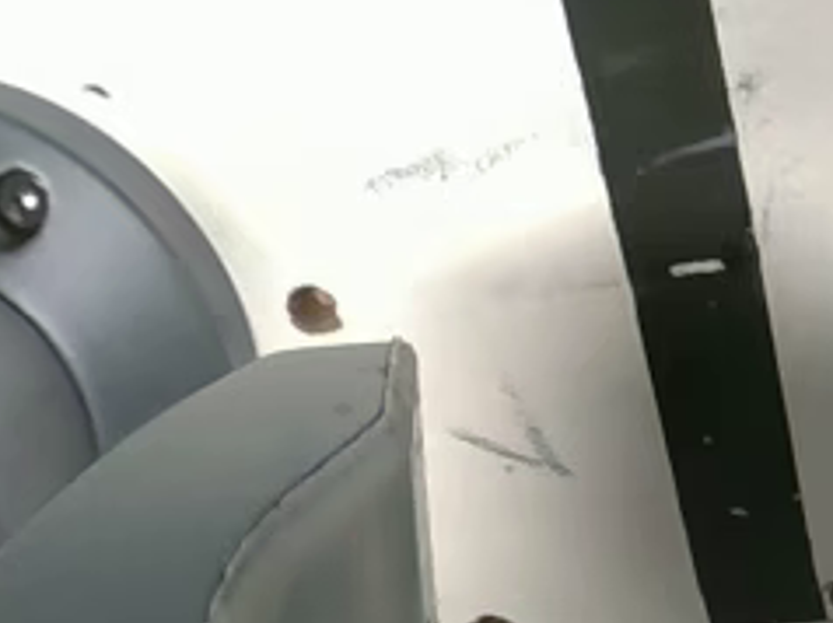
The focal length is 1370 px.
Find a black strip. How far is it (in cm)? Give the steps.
Position in the image: (659, 173)
Opposite edges: (604, 168), (738, 142)
Apparent span = sqrt((738 - 604)^2 + (168 - 142)^2) = 136 px
Physical span: about 2.0 cm
Depth = focal length * physical span / apparent span = 1370 * 2.0 / 136 = 20.1 cm
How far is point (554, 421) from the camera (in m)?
0.23
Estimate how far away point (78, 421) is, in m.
0.22
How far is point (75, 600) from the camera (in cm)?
8.9
